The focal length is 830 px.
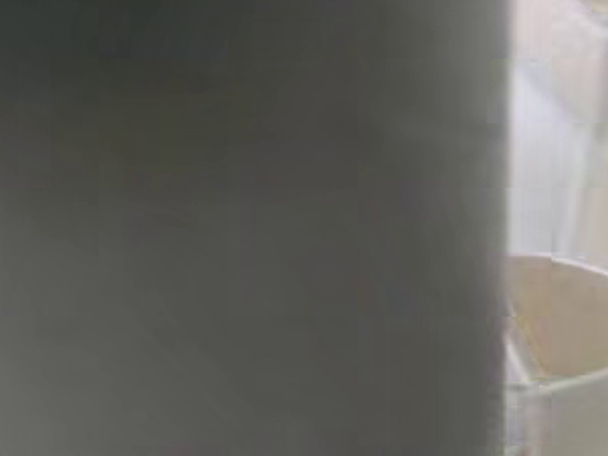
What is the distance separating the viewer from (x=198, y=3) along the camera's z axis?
5.5 centimetres

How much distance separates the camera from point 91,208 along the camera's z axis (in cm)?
6.1

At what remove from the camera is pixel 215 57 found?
0.185 ft

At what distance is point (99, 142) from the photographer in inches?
2.30

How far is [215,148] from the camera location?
2.32 inches

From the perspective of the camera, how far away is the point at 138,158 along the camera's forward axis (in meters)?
0.058

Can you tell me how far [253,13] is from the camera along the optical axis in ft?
0.193

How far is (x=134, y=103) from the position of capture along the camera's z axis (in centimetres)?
5.6

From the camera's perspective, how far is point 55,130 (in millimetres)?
59
